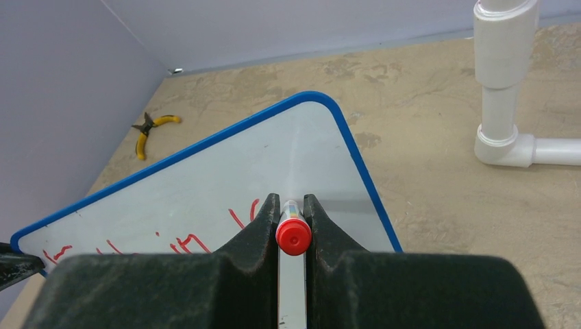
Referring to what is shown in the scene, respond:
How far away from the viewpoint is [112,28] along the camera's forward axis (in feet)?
2.215

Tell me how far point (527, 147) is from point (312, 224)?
0.894ft

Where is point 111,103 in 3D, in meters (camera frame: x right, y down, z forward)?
(-0.425, -0.151, 0.678)

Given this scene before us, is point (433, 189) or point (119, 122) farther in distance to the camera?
point (119, 122)

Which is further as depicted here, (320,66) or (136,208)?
(320,66)

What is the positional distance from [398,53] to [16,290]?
2.609 ft

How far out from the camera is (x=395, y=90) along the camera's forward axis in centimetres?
42.1

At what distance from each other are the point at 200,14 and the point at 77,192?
0.452m

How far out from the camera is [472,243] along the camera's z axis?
0.283 meters

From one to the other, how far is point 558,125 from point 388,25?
0.285m

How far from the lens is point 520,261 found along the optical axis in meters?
0.260

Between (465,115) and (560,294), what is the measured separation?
20.3cm

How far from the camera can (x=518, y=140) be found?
0.914ft

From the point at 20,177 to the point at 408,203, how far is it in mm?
675

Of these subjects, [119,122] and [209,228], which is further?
[119,122]

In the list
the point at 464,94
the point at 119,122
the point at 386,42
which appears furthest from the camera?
the point at 119,122

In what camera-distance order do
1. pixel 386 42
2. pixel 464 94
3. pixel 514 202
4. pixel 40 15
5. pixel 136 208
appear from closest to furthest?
pixel 136 208
pixel 514 202
pixel 464 94
pixel 386 42
pixel 40 15

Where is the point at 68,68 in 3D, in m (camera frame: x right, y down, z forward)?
(-0.469, -0.206, 0.606)

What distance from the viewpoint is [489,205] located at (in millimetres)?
294

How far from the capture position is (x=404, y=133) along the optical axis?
37.9cm

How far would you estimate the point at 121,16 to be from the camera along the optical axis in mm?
673

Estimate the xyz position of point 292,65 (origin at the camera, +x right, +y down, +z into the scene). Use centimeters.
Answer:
(-0.6, -19.3, 55.6)

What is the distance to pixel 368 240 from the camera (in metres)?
0.224
